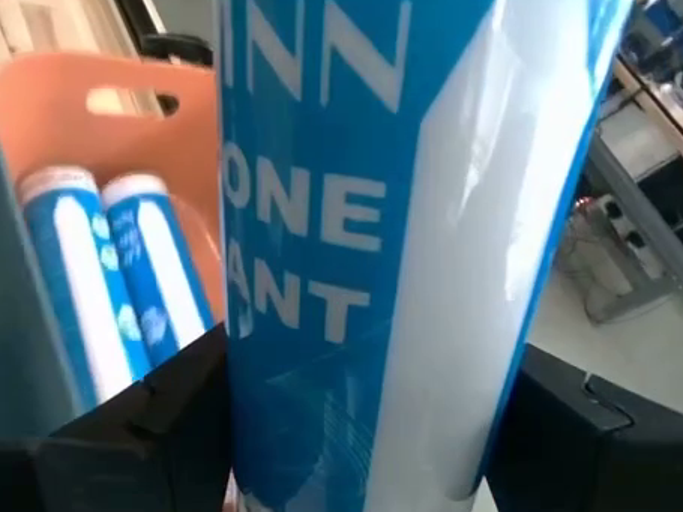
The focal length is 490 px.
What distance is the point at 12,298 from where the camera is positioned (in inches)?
7.86

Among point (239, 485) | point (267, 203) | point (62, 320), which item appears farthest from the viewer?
point (62, 320)

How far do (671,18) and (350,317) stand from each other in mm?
3092

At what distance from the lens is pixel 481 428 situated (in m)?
0.075

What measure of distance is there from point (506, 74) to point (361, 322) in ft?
0.108

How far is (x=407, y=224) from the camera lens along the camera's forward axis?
0.057 metres

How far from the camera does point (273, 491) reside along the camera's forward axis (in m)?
0.078

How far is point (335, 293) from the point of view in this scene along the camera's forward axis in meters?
0.061

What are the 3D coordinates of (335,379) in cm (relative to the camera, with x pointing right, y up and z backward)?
(-0.1, -1.7, -6.6)

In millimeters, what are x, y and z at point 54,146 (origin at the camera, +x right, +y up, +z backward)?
(-181, 69, -295)

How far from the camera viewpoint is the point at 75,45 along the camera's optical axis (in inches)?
17.13

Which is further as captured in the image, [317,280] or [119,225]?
[119,225]

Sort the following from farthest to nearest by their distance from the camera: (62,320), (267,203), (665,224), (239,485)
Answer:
(665,224)
(62,320)
(239,485)
(267,203)

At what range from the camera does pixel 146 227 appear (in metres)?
0.314

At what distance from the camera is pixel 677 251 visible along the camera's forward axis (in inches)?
95.79

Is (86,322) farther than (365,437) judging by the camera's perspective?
Yes

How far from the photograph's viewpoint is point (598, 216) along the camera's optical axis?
296.1 cm

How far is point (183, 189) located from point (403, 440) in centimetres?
34.8

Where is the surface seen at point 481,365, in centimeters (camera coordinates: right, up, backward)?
(1.9, -1.5, -6.8)

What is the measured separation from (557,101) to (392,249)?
0.081 feet

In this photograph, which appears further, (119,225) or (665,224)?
(665,224)

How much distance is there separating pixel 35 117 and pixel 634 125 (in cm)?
267.4

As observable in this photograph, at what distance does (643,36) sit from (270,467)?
3.068 metres
